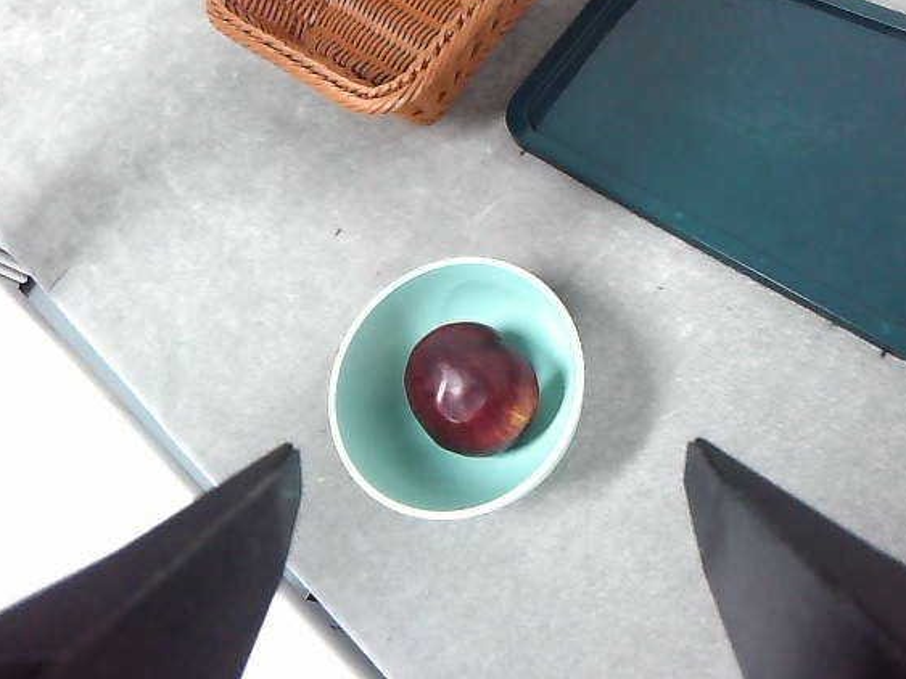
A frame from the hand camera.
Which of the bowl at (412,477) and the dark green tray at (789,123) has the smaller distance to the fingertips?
the bowl
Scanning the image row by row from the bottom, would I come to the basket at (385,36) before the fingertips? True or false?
false
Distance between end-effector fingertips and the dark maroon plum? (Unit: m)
0.197 meters
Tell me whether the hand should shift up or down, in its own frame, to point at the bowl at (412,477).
down
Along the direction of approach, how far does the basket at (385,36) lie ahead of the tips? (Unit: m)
0.408 meters
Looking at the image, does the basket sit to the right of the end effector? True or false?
false
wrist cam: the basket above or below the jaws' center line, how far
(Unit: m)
up: 0.055 meters
